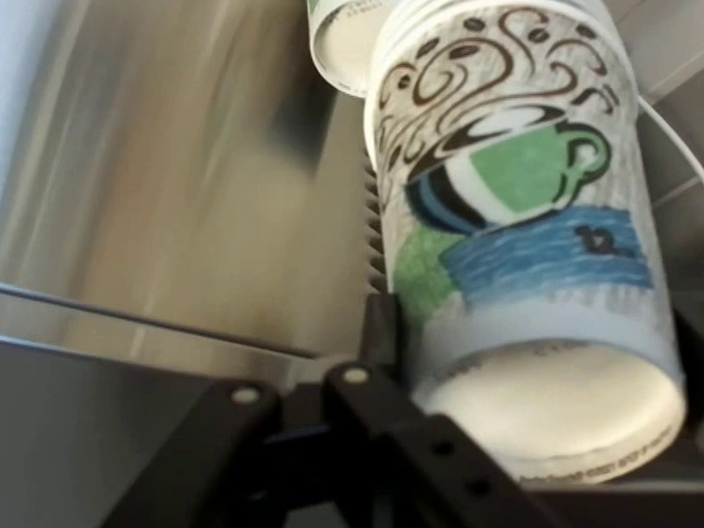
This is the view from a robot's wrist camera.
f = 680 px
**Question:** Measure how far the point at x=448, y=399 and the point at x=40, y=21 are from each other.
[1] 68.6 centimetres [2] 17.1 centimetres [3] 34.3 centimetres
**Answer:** [3] 34.3 centimetres

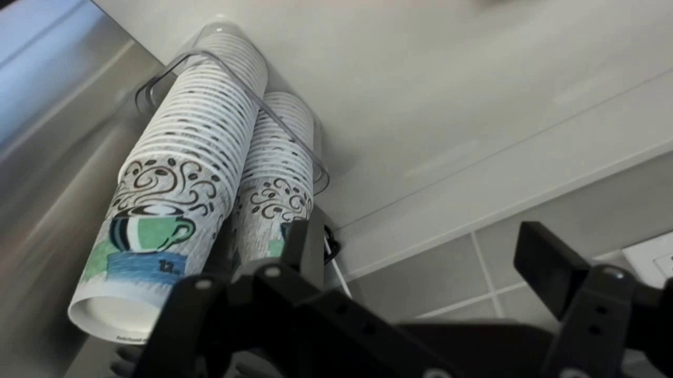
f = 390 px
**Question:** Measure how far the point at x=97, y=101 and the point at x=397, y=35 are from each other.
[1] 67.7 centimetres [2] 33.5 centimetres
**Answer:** [2] 33.5 centimetres

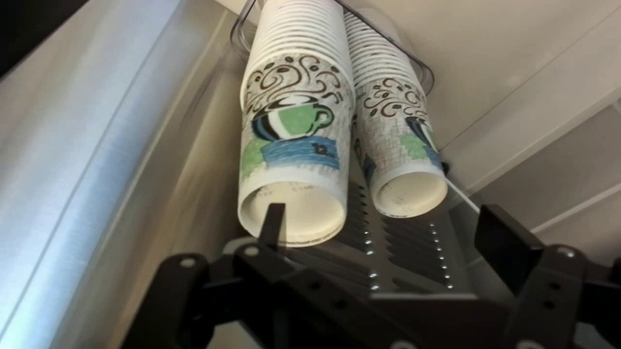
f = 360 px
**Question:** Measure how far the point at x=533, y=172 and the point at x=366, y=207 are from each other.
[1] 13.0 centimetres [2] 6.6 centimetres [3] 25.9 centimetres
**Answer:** [3] 25.9 centimetres

